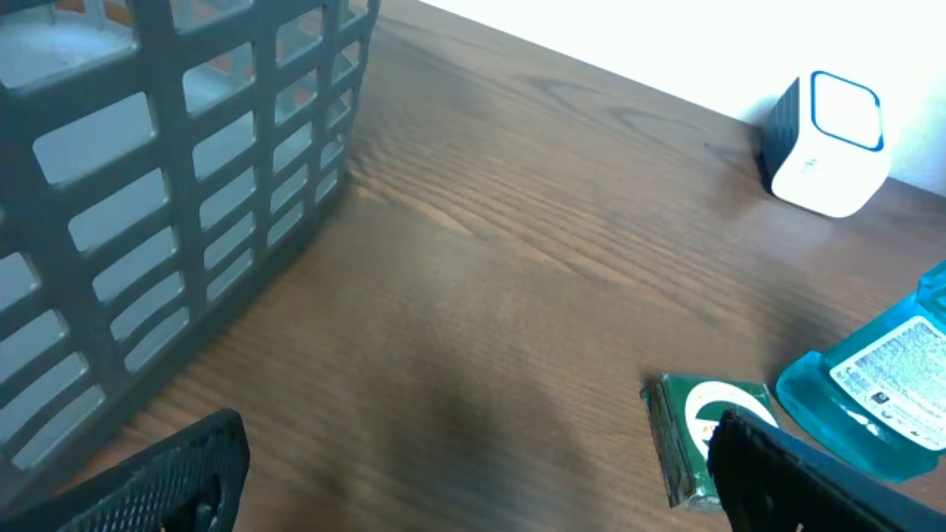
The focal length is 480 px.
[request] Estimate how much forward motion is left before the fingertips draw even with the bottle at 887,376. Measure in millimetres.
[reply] About 121 millimetres.
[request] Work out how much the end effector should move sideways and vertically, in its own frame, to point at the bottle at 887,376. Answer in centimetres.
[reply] Right: 20.8 centimetres / down: 8.3 centimetres.
